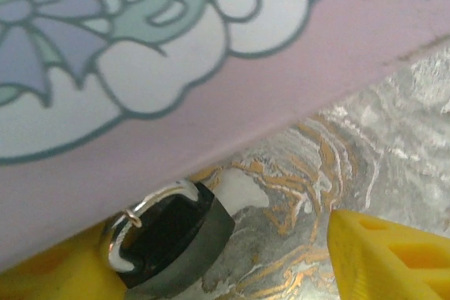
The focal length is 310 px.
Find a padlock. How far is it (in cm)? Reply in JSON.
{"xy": [162, 242], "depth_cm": 8.5}
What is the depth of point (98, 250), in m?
0.071
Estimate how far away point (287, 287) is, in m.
0.114
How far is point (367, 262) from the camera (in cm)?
6.9
